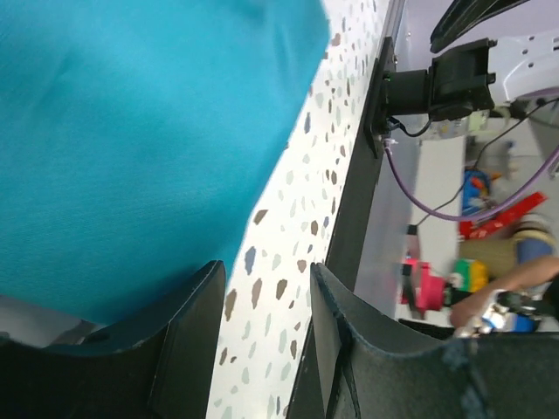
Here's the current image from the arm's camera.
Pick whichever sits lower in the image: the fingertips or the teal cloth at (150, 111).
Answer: the fingertips
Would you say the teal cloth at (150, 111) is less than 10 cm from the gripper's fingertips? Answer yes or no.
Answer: yes
